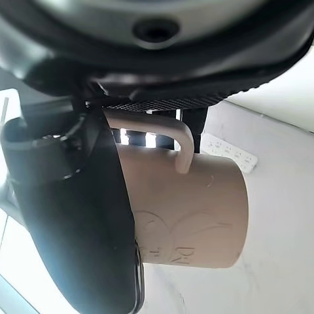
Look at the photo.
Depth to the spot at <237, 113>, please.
0.774 metres
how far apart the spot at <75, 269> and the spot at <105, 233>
0.016 metres
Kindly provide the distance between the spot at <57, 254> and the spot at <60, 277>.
0.010 metres
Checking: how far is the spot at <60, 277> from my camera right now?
0.068 metres
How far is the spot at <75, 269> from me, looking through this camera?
0.068 metres
